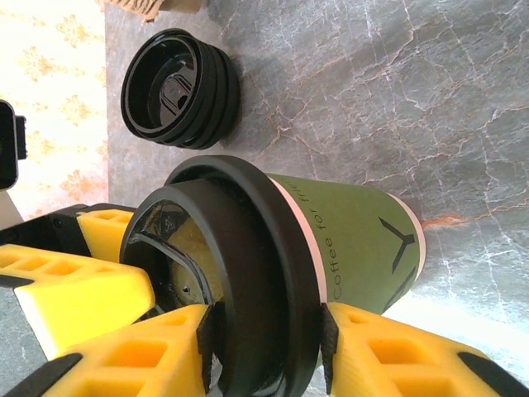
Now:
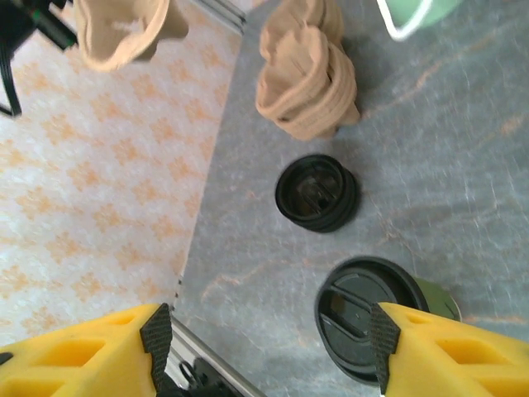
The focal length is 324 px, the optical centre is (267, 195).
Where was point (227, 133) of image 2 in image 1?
[113, 50]
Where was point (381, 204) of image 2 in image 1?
[266, 87]
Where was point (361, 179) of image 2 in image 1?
[240, 57]
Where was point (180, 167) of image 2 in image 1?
[77, 108]
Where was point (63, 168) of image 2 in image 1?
out of view
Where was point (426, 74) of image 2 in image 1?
out of view
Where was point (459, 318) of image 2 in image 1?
[373, 234]
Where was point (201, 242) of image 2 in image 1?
[115, 192]
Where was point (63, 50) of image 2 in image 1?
out of view
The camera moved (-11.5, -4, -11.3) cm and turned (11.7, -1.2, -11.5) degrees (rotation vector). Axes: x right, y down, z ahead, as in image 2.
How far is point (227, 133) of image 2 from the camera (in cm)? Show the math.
Same point in image 1: (113, 50)
Lens distortion: small
With the camera's turn undone = (113, 50) rotated by (-11.7, 1.2, 11.5) degrees = (155, 100)
Disparity in x = 155 − 227 = -72 px
Pixels from centre = 155 − 267 = -112 px
Depth = (focal length × move right − pixels from centre × move ahead) / disparity = (324 × (-11.5) − (-112) × (-11.3)) / (-72) = (-3726 − 1265.6) / (-72) = -4991.6 / (-72) = 69.3 cm
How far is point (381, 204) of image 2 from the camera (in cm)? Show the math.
Same point in image 1: (266, 87)
Lens distortion: small
With the camera's turn undone = (266, 87) rotated by (-11.7, 1.2, 11.5) degrees = (287, 159)
Disparity in x = 287 − 381 = -94 px
Pixels from centre = 287 − 267 = 20 px
Depth = (focal length × move right − pixels from centre × move ahead) / disparity = (324 × (-11.5) − 20 × (-11.3)) / (-94) = (-3726 − (-226)) / (-94) = -3500 / (-94) = 37.2 cm
